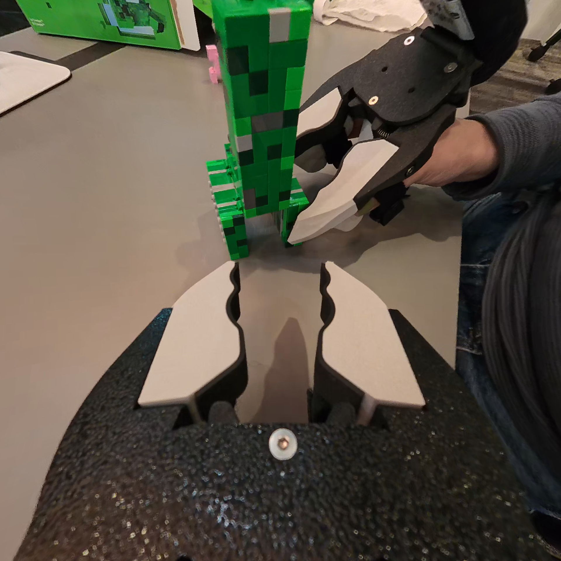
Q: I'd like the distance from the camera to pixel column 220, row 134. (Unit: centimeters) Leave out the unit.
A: 29.1
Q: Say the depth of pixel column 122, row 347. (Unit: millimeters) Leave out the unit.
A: 163
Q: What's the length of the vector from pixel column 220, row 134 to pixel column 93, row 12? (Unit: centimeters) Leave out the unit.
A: 34.1
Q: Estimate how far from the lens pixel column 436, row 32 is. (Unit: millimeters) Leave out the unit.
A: 145
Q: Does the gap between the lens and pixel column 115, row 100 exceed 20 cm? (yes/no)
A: Yes.
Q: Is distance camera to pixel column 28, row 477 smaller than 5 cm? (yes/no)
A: No.
